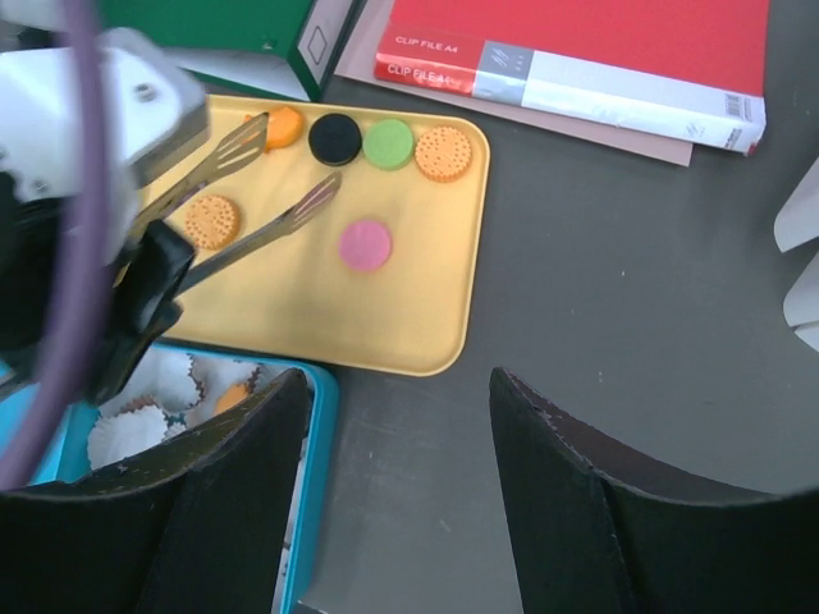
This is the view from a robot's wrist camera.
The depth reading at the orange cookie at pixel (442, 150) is 423 mm.
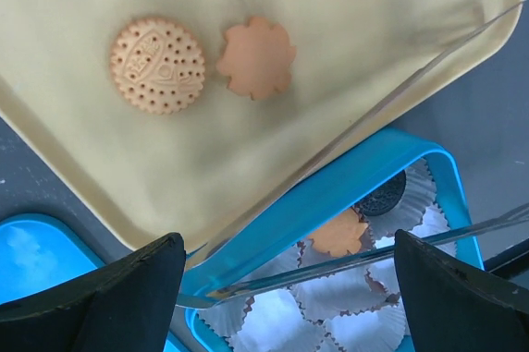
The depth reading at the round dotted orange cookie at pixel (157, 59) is 184 mm.
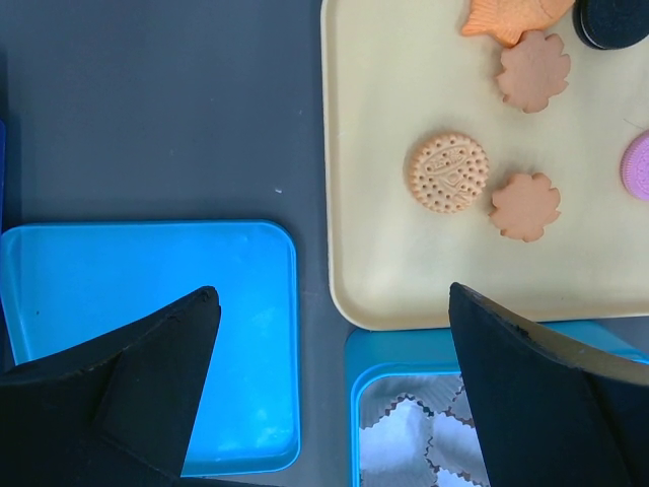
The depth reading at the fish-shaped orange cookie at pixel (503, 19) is 218 mm.
